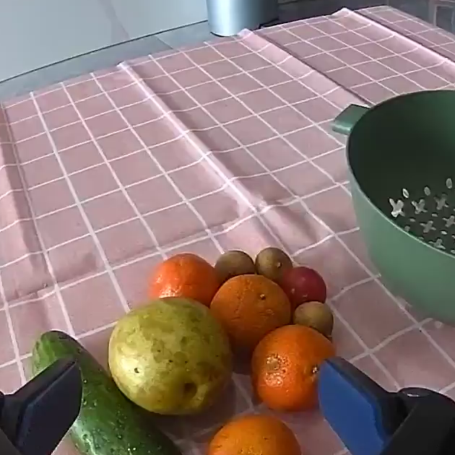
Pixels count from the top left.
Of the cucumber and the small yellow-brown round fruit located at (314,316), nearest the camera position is the cucumber.
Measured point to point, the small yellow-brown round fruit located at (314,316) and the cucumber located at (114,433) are 129 millimeters apart.
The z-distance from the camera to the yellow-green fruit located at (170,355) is 249 millimeters.
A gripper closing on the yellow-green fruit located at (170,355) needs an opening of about 61 millimeters.
